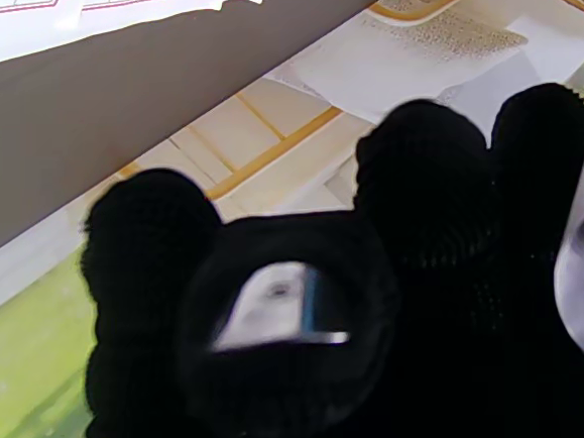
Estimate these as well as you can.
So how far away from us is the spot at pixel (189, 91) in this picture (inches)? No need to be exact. Around 18in.
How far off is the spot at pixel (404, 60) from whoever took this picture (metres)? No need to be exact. Maybe 0.55m.
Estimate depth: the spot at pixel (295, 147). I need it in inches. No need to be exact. Around 20in.
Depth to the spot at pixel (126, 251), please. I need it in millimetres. Roughly 82mm.
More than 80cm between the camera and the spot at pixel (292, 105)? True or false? false
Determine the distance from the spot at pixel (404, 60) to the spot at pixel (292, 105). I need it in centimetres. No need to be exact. Roughly 13cm in a straight line.
